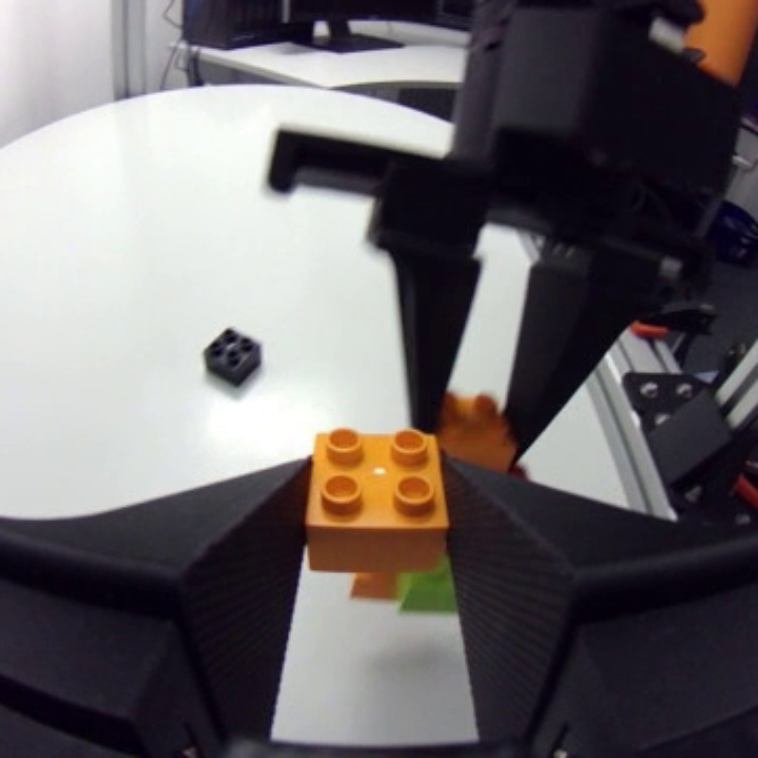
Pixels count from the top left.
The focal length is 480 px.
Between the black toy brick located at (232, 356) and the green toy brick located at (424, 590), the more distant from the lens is the black toy brick.
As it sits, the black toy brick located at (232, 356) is 0.9 inches tall.
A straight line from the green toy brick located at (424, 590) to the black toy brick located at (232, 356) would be 8.8 inches long.
